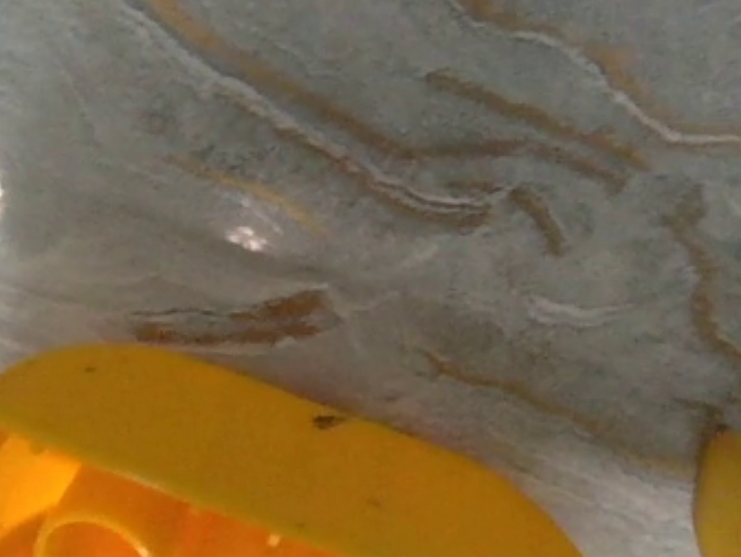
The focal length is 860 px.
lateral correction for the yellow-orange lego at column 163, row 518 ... left
